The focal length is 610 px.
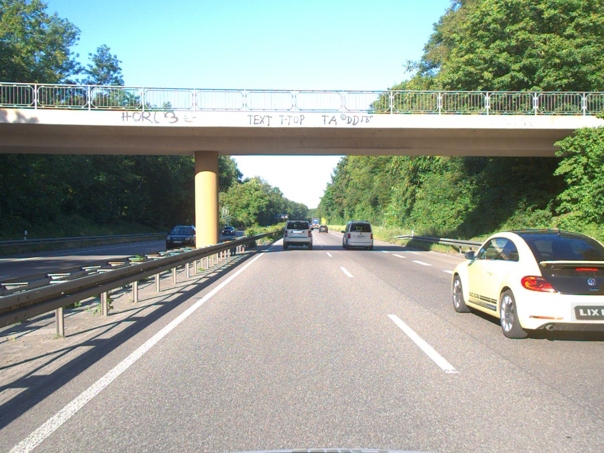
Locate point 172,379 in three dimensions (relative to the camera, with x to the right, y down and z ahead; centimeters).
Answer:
(-129, 145, 611)

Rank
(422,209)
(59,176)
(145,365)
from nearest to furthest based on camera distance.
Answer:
(145,365) < (59,176) < (422,209)

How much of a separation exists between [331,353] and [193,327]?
2603 mm

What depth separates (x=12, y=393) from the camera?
223 inches

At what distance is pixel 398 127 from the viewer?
85.8 ft

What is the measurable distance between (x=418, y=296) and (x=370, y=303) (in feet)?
5.67

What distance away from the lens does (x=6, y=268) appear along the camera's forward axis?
25.5 m

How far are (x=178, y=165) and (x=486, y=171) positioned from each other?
48.5m

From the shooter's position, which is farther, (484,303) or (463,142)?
(463,142)

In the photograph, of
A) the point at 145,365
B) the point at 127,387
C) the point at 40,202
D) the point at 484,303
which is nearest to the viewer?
the point at 127,387

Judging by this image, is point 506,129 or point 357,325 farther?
point 506,129

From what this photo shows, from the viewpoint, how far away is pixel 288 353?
738 centimetres

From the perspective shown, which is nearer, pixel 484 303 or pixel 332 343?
pixel 332 343

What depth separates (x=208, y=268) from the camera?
70.4 feet

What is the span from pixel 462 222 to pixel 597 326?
3729 centimetres

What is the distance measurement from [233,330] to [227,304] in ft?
9.00

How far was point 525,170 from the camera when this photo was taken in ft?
116

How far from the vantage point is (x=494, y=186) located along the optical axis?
38401 millimetres

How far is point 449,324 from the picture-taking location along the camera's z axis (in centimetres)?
952

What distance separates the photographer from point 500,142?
92.4 feet

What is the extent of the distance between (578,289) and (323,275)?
11914mm

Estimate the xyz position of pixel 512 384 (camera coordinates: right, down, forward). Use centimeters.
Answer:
(208, 148, 601)

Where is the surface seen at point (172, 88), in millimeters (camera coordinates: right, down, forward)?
(-5396, -5464, 25425)
